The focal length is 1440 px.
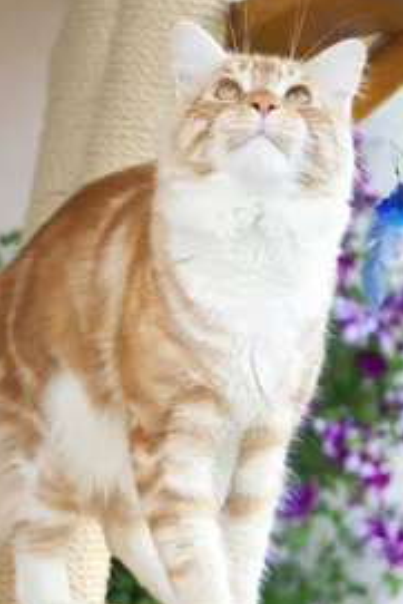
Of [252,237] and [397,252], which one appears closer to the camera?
[252,237]

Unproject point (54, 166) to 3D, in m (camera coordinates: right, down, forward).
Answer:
(-0.14, -0.13, 1.33)

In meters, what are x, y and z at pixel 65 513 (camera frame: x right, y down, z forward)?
(-0.10, 0.16, 1.06)

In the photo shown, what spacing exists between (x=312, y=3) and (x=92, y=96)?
0.95ft

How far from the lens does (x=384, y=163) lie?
8.45ft

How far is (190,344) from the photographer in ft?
3.02

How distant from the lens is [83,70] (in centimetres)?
135

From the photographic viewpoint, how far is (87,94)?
133cm

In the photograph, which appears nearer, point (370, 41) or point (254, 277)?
point (254, 277)

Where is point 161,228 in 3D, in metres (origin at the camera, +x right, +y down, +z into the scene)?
(-0.03, -0.05, 0.95)

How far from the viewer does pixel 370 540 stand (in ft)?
7.15

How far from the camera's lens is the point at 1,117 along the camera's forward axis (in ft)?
8.28

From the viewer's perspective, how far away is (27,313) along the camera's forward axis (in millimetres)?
1056

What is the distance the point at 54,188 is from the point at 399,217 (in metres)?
0.41

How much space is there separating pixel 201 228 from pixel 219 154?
5cm

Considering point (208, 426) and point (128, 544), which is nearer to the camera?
point (208, 426)

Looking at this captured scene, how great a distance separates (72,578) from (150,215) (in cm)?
40

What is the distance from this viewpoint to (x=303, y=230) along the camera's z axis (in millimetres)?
922

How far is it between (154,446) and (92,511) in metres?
0.18

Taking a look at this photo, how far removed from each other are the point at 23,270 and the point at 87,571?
308mm

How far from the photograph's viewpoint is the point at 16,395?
1057mm
